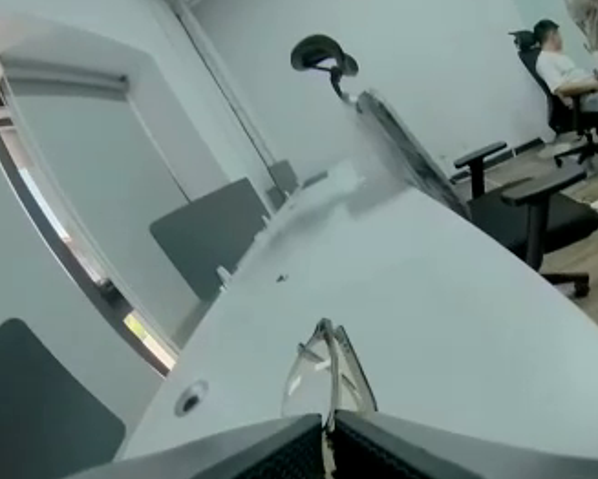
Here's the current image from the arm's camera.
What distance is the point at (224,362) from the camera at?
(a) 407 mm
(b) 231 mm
a
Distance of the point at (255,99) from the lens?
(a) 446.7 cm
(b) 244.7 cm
b
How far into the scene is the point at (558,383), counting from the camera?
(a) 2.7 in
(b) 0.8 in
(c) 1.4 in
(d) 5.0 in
d
